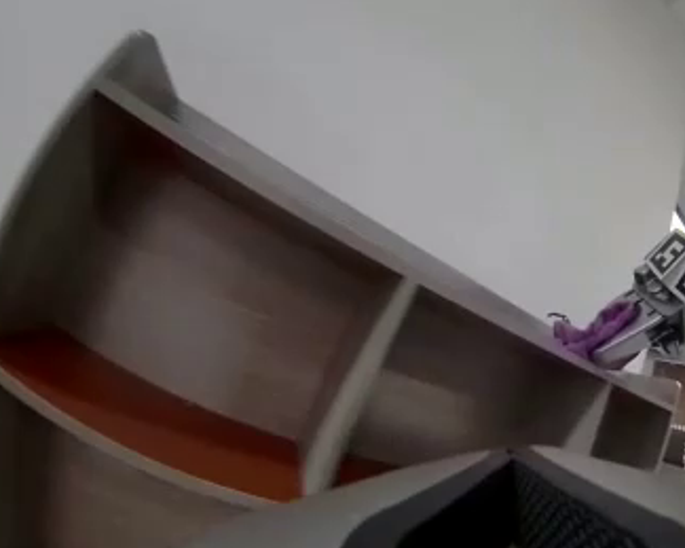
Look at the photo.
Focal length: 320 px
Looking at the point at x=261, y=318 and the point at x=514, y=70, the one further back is the point at x=514, y=70.
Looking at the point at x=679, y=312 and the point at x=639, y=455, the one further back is the point at x=639, y=455.
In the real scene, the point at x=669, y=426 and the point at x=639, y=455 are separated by 8.3 cm, point to point.
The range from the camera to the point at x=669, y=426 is 32.3 cm.
